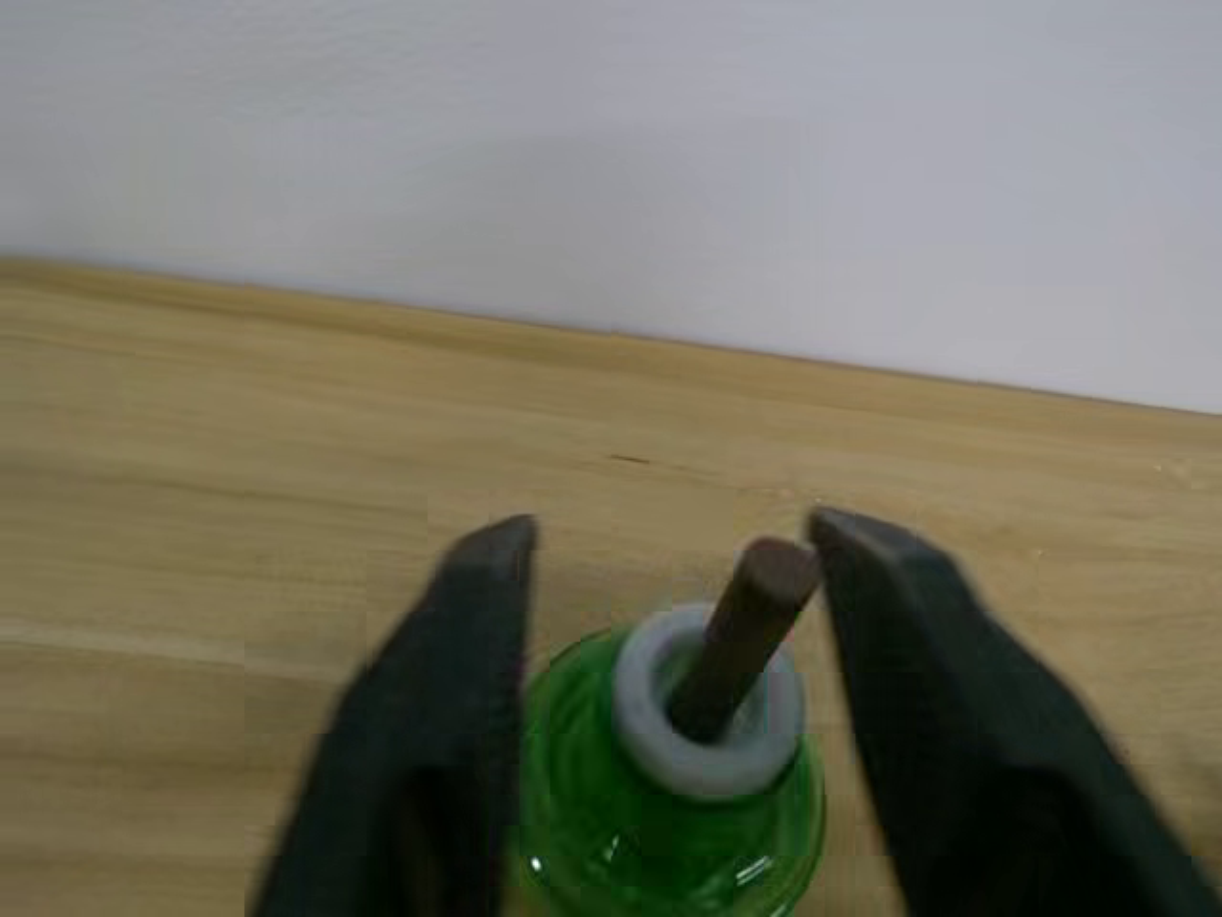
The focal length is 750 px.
**Question:** Check the length of the brown wick at (739, 631). A rough figure will do.
**Answer:** About 1 in.

**Question:** How far is the little green bottle at (671, 801) from me, looking through this camera? A rough figure will do.
**Answer:** About 3 in.

**Question:** Give me the range from the camera to the brown wick at (739, 631). A rough figure will do.
**Answer:** About 3 in.

